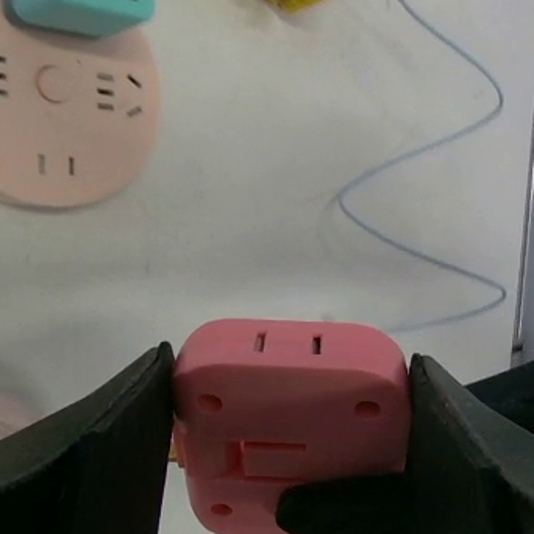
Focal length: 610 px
Relative to the round pink power strip, is a rightward gripper move in the camera view a move toward or away from it?
[1] away from [2] toward
=> [1]
In the camera's view, which direction should the gripper travel to get farther from the round pink power strip, left or right?
[1] left [2] right
=> [2]
